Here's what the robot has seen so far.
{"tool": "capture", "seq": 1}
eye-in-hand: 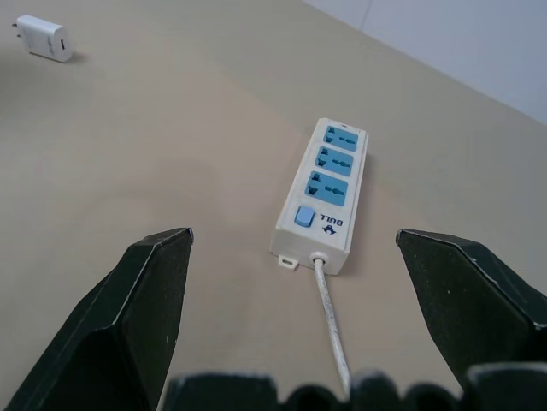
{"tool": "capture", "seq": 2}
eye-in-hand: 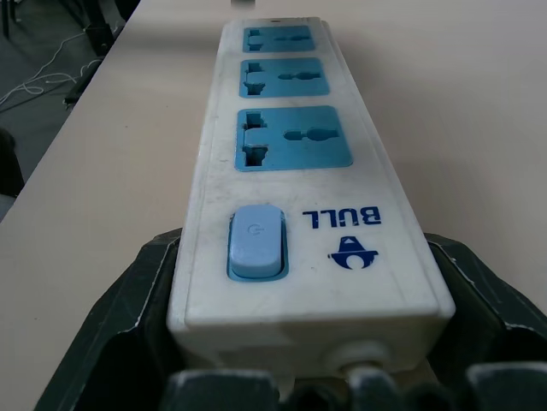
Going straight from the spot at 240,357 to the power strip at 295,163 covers forty-eight millimetres.
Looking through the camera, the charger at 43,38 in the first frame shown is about three hundred seventy-nine millimetres away.
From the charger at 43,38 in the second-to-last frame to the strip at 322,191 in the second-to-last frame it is three hundred sixty-five millimetres.
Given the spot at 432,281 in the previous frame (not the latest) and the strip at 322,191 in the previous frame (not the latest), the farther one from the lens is the strip at 322,191 in the previous frame (not the latest).
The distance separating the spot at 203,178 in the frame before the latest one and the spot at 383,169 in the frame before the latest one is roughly two hundred one millimetres.
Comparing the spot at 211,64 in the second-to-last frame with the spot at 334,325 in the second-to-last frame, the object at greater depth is the spot at 211,64 in the second-to-last frame.
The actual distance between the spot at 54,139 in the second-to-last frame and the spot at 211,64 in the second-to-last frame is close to two hundred forty-eight millimetres.
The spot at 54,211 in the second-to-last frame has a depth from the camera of two hundred fifty-three millimetres.
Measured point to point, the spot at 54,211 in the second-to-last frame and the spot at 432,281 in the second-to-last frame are two hundred sixty-five millimetres apart.
